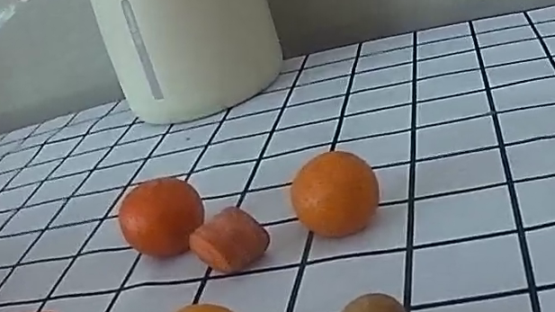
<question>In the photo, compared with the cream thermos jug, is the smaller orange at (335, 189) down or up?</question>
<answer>down</answer>
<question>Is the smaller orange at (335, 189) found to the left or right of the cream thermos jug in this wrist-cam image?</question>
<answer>right</answer>
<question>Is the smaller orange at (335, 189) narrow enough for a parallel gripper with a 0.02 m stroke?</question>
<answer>no</answer>
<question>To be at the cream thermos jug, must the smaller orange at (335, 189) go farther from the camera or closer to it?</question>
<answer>farther</answer>
